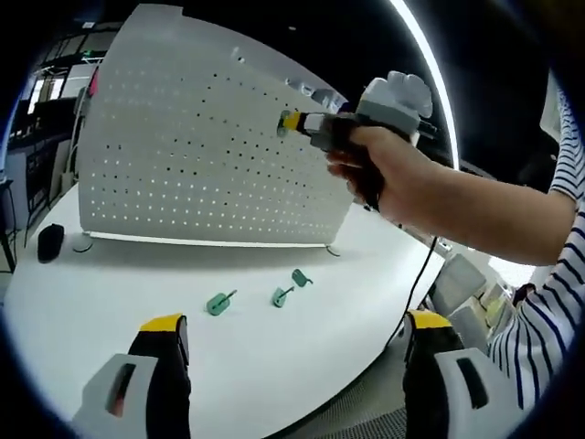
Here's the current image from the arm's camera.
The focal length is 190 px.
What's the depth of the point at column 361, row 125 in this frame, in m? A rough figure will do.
It's 0.17m away.
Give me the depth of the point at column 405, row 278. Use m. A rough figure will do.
The camera is 0.65m from the point at column 405, row 278.
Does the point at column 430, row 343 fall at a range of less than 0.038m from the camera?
nope
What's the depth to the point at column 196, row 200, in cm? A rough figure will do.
Maybe 34cm.
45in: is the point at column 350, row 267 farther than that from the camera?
nope
